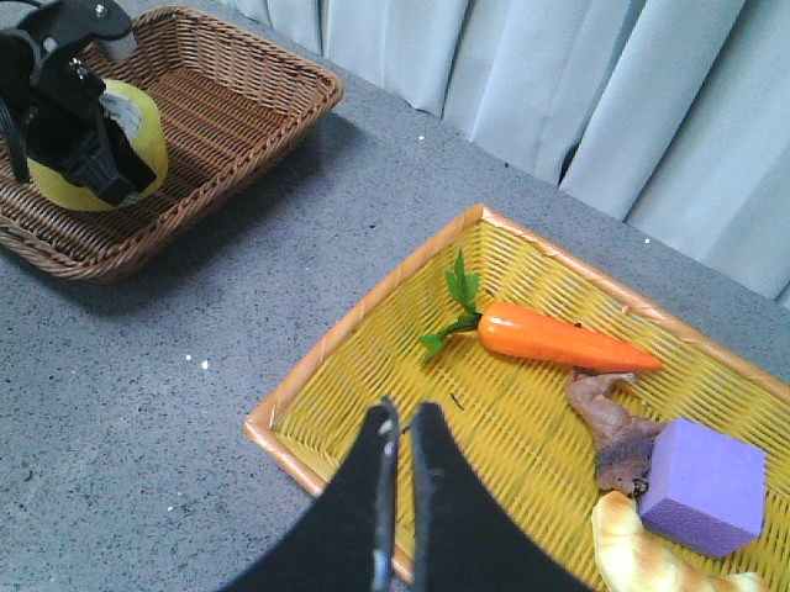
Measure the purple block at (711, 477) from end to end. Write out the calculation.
Physical size ≈ 7.5 cm
Endpoints: (685, 544), (727, 437)
Size in the image = sqrt((727 - 685)^2 + (544 - 437)^2) = 115 px
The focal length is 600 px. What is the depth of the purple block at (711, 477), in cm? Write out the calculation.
Depth = focal length * physical size / size in the image = 600 * 7.5 / 115 = 39.1 cm
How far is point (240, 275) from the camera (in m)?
0.524
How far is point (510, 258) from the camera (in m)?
0.520
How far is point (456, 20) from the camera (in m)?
0.628
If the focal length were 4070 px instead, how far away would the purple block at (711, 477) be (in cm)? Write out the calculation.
Depth = focal length * physical size / size in the image = 4070 * 7.5 / 115 = 265.4 cm
